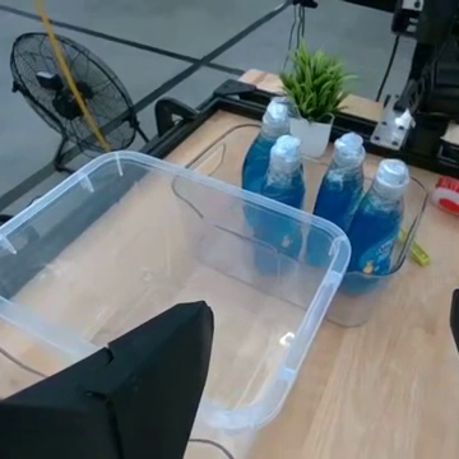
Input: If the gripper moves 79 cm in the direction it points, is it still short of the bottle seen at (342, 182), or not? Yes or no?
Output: no
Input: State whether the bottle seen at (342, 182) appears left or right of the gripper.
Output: right
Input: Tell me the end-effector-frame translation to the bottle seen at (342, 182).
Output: 4.2 cm right; 4.1 cm down; 32.3 cm forward
